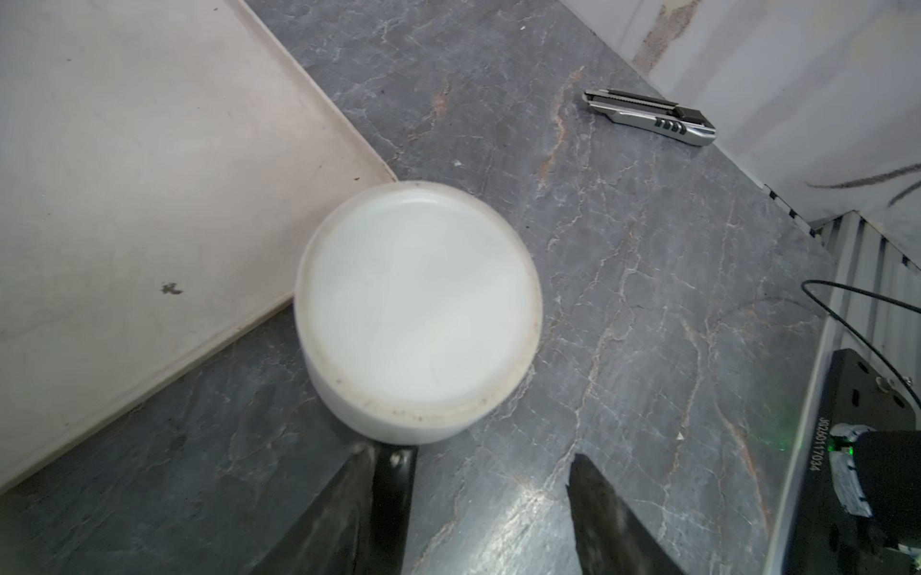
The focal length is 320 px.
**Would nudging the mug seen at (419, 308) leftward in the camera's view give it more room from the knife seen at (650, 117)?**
yes

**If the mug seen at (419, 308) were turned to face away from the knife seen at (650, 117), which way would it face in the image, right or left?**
left

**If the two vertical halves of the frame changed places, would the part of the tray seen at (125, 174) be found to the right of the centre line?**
yes

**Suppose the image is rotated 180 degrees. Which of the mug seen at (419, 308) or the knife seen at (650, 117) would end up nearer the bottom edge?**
the knife

